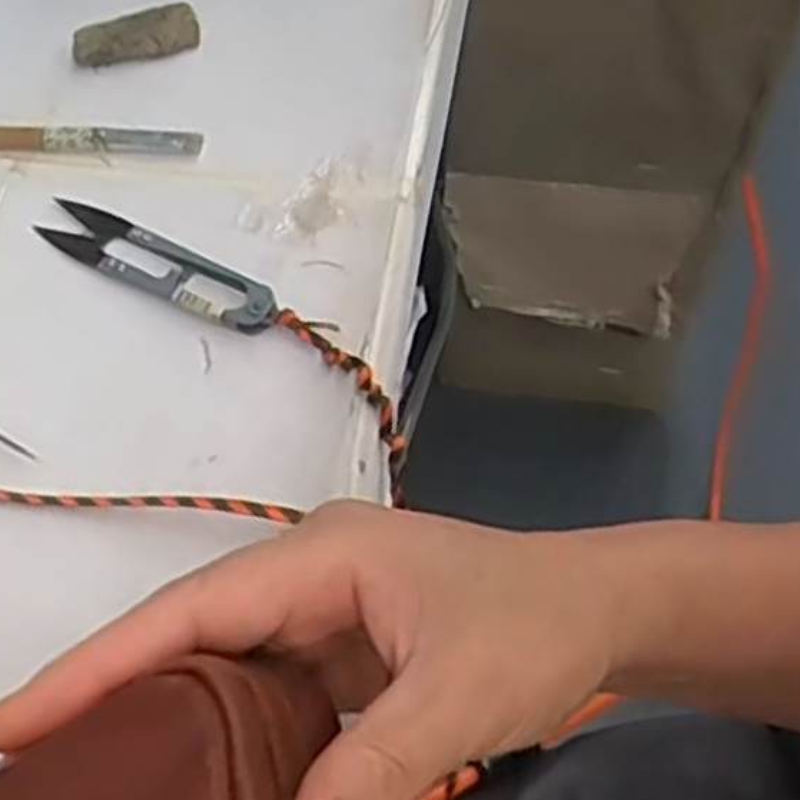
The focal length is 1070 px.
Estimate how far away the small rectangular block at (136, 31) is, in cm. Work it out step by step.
Opposite edges: (71, 54), (199, 22)
True size: about 5.6 cm
Size in pixels = sqrt((199 - 71)^2 + (54 - 22)^2) = 132 px
Distance = focal length * true size / size in pixels = 1070 * 5.6 / 132 = 45.4 cm
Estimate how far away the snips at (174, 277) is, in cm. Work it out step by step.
Opposite edges: (39, 226), (262, 331)
True size: about 8.9 cm
Size in pixels = sqrt((262 - 39)^2 + (331 - 226)^2) = 246 px
Distance = focal length * true size / size in pixels = 1070 * 8.9 / 246 = 38.7 cm
